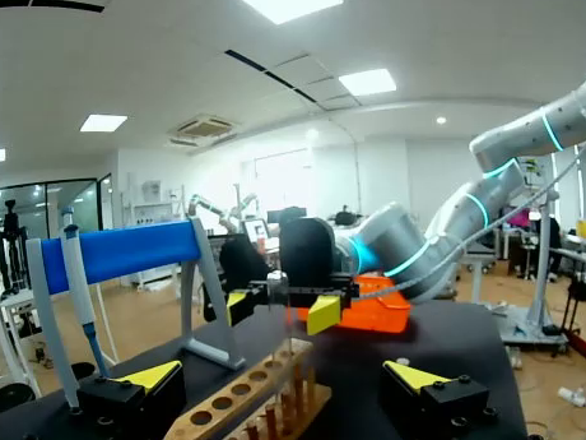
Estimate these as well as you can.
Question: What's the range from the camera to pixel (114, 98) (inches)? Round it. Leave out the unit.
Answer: 97

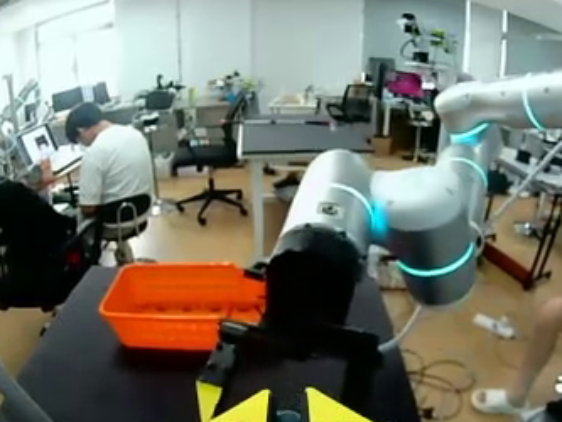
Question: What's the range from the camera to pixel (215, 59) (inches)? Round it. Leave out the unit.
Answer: 187

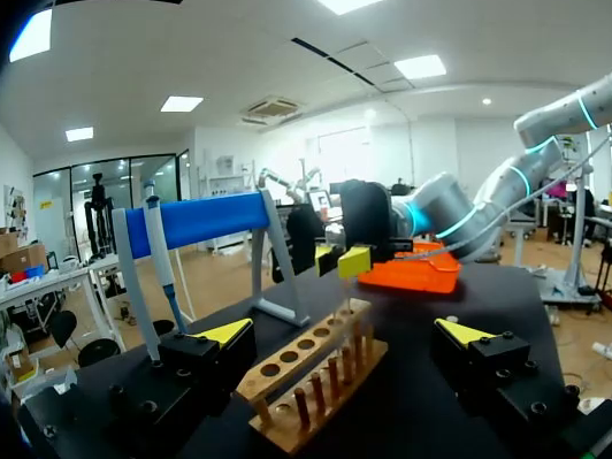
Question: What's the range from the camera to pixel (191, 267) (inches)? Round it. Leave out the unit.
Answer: 144

